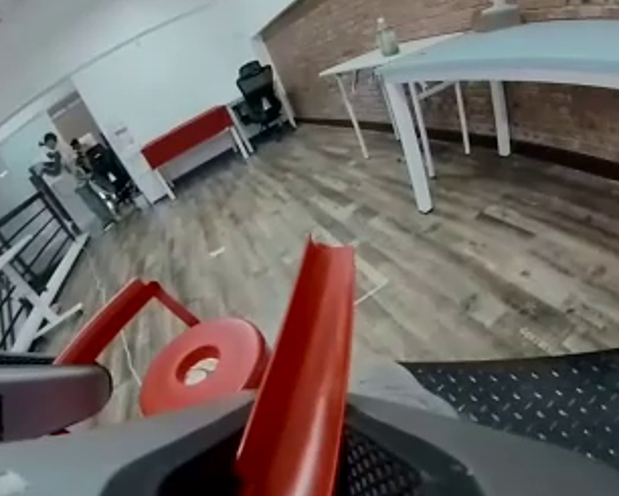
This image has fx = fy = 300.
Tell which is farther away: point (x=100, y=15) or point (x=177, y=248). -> point (x=100, y=15)
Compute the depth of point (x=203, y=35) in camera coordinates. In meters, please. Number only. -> 3.63
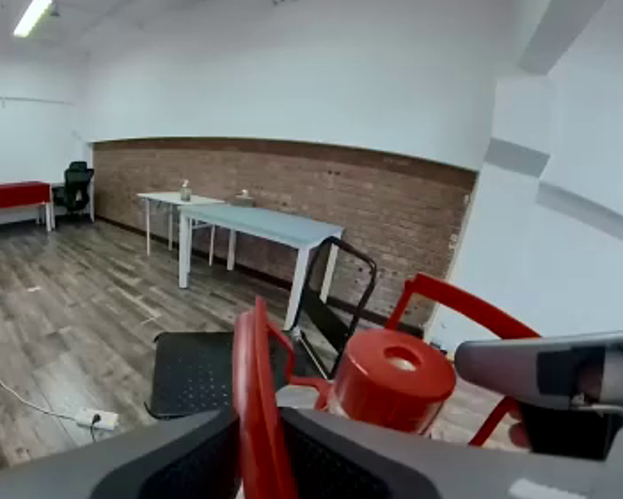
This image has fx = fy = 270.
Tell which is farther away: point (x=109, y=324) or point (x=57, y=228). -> point (x=57, y=228)
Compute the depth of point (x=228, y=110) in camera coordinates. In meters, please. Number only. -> 2.48
